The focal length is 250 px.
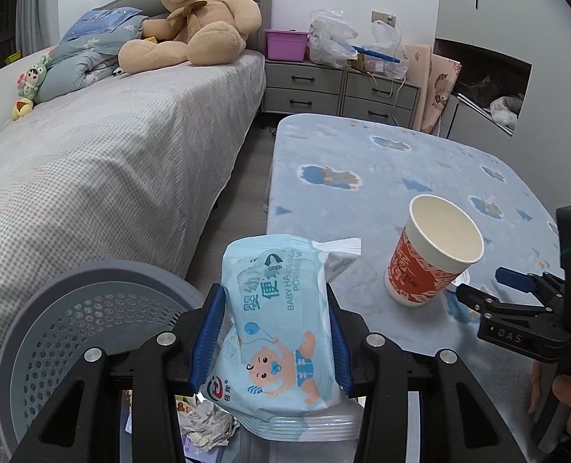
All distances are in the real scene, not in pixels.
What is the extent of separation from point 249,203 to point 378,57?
3.749ft

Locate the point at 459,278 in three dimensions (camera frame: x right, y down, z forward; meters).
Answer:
(0.193, 0.050, 0.226)

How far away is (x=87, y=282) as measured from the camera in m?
0.185

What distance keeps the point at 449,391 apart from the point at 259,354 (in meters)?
0.075

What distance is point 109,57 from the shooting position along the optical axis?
849 mm

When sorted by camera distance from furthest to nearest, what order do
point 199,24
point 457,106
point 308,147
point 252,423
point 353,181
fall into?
point 457,106
point 199,24
point 308,147
point 353,181
point 252,423

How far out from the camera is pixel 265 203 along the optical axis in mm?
951

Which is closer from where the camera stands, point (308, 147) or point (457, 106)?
point (308, 147)

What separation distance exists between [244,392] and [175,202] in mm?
474

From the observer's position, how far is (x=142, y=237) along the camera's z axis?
377 mm

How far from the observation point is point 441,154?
1.507 ft

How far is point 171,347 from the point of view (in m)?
0.069

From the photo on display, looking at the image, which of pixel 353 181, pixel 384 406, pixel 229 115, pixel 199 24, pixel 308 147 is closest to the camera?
pixel 384 406

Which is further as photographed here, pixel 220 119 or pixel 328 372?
pixel 220 119

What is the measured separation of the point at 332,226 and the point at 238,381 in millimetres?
202

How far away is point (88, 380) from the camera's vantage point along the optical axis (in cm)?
4.7

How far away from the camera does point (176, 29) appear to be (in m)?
0.909

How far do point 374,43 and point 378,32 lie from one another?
0.149 meters

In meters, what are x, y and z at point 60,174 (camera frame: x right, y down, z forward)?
(-0.284, -0.075, 0.218)

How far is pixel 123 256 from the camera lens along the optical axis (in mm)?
326

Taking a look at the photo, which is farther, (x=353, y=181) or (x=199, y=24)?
(x=199, y=24)

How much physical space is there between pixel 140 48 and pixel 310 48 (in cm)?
87.3

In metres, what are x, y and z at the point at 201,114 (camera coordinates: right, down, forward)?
(-0.211, -0.302, 0.570)
